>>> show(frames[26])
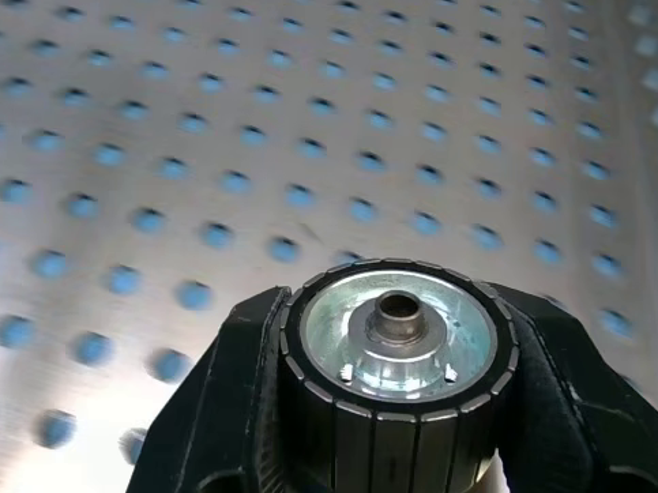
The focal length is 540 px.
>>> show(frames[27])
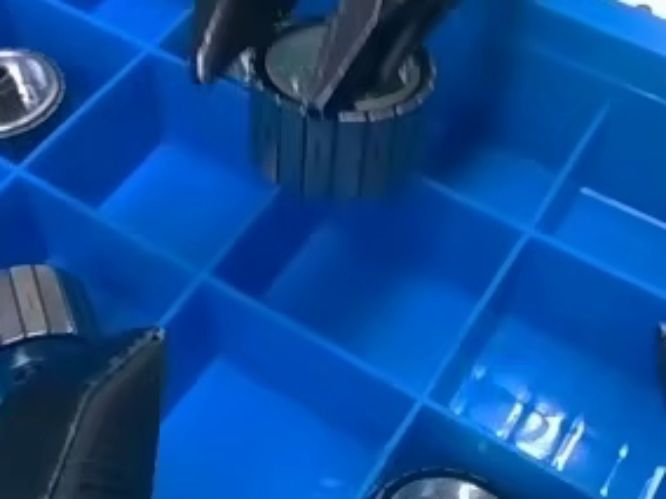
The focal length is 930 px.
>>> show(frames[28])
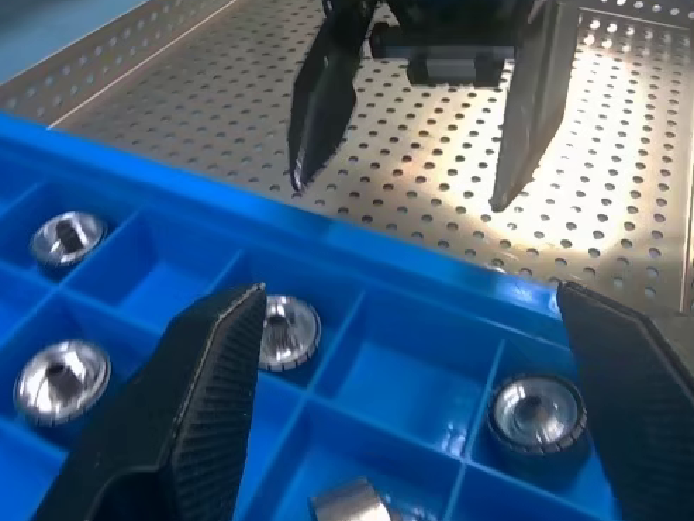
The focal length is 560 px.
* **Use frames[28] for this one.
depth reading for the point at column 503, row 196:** 15.9 centimetres
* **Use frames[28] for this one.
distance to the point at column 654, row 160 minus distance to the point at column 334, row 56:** 14.1 centimetres
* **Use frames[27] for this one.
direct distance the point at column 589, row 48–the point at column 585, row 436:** 9.7 centimetres
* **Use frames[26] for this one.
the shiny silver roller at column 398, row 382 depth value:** 7.7 centimetres
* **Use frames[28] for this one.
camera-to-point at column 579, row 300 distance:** 9.5 centimetres
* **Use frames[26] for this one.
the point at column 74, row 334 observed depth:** 12.0 centimetres
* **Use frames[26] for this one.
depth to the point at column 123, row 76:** 16.2 centimetres
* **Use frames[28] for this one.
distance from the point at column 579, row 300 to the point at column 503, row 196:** 6.9 centimetres
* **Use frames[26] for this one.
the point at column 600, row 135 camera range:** 17.4 centimetres
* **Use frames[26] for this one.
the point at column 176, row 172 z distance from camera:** 14.6 centimetres
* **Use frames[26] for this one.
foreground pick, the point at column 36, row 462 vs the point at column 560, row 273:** The point at column 36, row 462
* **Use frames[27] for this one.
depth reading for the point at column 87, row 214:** 22.0 centimetres
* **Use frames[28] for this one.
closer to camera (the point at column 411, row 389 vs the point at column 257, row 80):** The point at column 411, row 389
